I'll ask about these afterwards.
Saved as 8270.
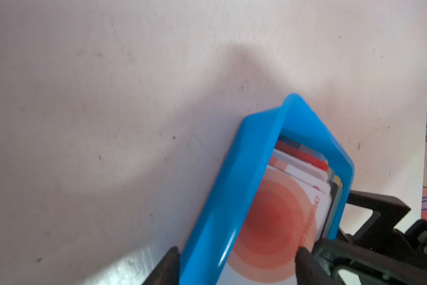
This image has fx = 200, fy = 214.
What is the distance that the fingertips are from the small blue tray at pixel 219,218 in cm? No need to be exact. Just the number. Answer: 2
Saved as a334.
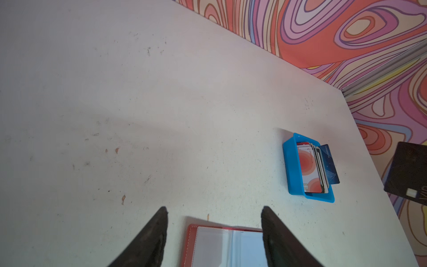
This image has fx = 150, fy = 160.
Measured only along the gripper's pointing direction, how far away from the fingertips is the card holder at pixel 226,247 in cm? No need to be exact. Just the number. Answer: 6
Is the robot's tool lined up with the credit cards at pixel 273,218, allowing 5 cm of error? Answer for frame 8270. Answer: Yes.
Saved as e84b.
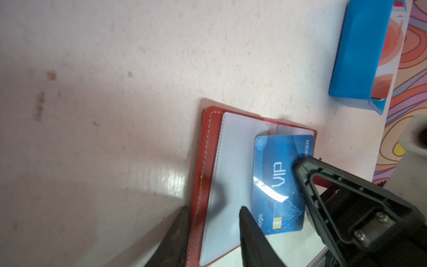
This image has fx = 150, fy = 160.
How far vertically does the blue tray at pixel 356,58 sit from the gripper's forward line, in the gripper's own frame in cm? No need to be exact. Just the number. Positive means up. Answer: 8
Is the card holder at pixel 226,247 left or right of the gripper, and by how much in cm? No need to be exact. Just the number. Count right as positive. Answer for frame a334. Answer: 2
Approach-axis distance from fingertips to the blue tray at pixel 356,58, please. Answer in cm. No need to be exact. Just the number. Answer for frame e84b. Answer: 12
